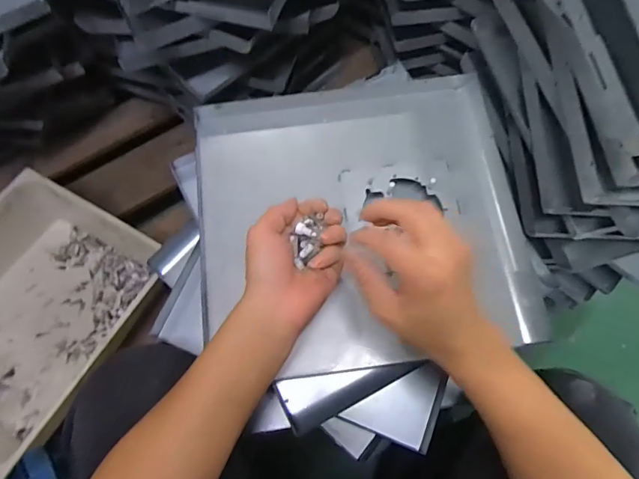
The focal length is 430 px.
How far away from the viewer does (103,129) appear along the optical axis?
838mm

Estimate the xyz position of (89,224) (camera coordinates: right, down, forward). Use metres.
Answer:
(-0.410, -0.026, 0.766)

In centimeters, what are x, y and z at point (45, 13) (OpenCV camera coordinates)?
(-36.8, -30.4, 57.6)

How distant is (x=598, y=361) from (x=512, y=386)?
2.032 feet

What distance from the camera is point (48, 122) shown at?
73.8 cm

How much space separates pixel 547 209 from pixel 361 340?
255mm

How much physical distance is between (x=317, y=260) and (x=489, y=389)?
0.565 ft

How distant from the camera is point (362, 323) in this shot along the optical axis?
0.458m

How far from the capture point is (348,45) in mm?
848

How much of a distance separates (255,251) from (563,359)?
0.718m

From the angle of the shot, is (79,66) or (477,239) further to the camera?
(79,66)

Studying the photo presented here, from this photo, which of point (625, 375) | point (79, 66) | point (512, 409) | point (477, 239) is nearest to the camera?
point (512, 409)

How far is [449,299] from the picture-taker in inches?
12.47

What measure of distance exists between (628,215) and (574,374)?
0.169m

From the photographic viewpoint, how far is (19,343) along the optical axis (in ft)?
2.282

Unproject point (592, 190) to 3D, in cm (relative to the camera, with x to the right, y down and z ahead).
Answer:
(26.3, -4.7, 41.4)

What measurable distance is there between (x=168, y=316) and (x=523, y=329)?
39.4 centimetres

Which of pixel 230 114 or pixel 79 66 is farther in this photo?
pixel 79 66

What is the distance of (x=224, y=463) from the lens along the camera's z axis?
358 mm

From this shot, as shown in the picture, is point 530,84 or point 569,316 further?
point 569,316

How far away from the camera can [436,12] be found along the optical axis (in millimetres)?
700

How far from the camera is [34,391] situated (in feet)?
2.134

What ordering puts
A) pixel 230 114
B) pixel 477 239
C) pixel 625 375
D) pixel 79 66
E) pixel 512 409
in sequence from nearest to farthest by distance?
1. pixel 512 409
2. pixel 477 239
3. pixel 230 114
4. pixel 79 66
5. pixel 625 375
